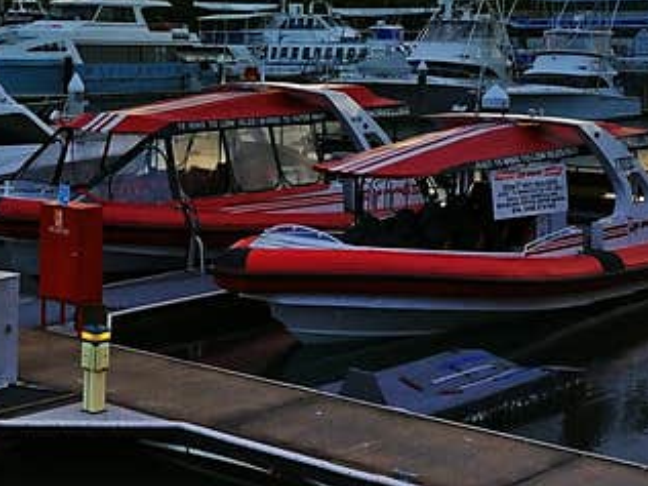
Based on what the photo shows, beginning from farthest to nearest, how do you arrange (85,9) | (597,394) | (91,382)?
(85,9) → (597,394) → (91,382)

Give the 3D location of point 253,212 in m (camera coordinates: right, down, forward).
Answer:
(-0.93, -0.40, 19.13)

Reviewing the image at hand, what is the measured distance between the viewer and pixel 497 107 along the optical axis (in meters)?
27.6

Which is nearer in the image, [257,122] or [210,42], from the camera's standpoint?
[257,122]

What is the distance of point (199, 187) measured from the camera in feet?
65.3

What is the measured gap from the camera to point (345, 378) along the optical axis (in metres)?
14.1

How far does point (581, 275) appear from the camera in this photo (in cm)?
1729

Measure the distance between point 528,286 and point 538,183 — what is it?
1579 millimetres

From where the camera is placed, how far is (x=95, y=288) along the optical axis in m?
14.0

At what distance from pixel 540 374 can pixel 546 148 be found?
4.14m

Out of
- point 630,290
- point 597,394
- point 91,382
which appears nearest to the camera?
point 91,382

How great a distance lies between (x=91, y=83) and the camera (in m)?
54.6

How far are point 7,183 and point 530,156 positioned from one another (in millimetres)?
7078

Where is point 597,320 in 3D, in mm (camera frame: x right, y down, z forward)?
(3280, 918, 18342)

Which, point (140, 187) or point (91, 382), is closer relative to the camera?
point (91, 382)

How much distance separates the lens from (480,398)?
13.6 meters

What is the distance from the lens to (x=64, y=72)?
53.9 m

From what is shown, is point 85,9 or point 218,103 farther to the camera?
point 85,9

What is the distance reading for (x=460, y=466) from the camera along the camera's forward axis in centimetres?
1024

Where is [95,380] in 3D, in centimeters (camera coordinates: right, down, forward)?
(-177, 107, 1117)

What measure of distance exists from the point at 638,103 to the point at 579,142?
108 ft

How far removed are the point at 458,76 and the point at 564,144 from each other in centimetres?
3300

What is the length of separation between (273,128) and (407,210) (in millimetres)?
3309
